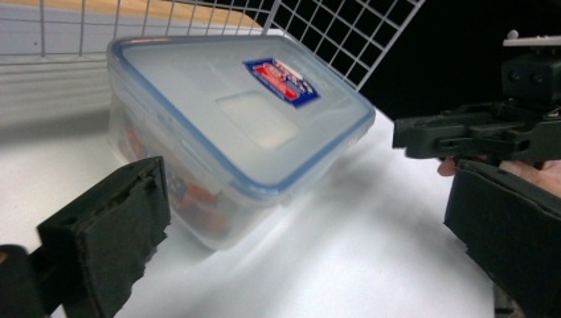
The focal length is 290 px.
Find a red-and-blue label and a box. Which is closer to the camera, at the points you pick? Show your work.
Red-and-blue label: pixel (273, 73), depth ~ 21.6 cm
Box: pixel (232, 105), depth ~ 16.9 cm
Depths: 16.9 < 21.6
Answer: box
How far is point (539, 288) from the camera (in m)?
0.062
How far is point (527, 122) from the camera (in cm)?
20.7
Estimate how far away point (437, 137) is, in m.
0.209
